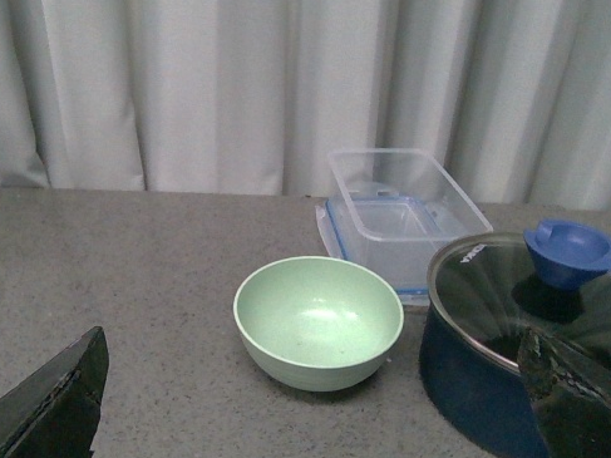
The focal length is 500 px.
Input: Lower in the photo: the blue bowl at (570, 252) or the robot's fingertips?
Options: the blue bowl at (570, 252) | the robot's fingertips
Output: the robot's fingertips
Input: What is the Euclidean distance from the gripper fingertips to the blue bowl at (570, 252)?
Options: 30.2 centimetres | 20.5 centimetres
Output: 30.2 centimetres
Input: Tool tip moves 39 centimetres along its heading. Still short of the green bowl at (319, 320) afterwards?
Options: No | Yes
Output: No
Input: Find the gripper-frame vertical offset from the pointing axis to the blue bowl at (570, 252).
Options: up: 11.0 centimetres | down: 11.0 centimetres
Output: down: 11.0 centimetres
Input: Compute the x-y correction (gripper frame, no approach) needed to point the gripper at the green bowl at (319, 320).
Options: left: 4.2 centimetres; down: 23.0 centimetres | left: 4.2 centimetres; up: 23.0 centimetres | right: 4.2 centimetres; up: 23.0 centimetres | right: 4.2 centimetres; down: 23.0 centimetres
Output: right: 4.2 centimetres; down: 23.0 centimetres
